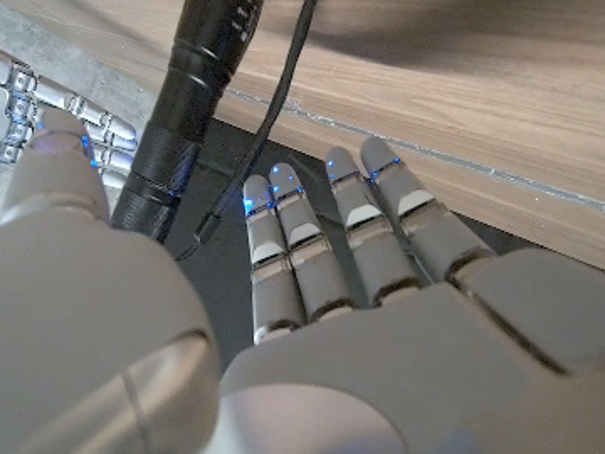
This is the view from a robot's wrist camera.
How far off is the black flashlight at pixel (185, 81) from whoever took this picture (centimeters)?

16.6 cm

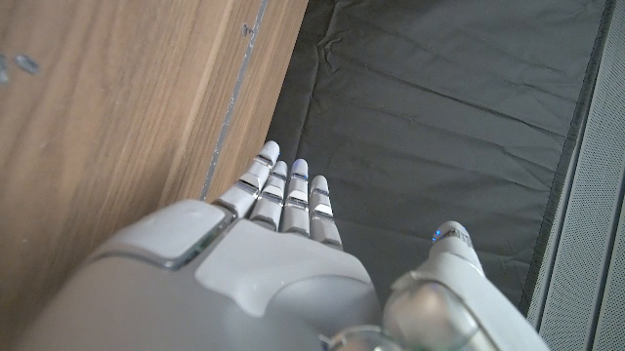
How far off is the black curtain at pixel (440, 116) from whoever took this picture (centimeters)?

60.1 cm

